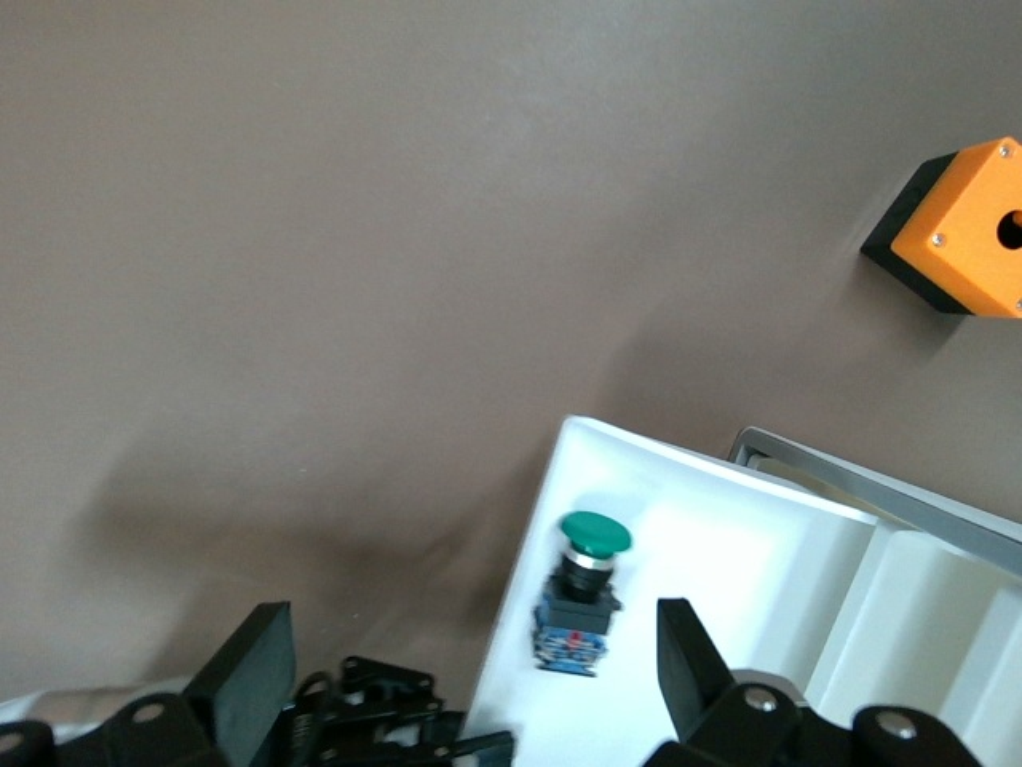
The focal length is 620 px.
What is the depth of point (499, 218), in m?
0.392
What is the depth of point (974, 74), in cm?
39.0
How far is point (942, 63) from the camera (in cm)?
38.8
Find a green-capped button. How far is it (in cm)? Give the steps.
Pixel: (594, 534)
Opposite edges: (560, 522), (628, 547)
Size in pixels = √((628 - 560)² + (547 - 522)²) = 72 px
True size ≈ 3.6 cm
Depth = focal length · true size / size in pixels = 620 · 3.6 / 72 = 31.0 cm
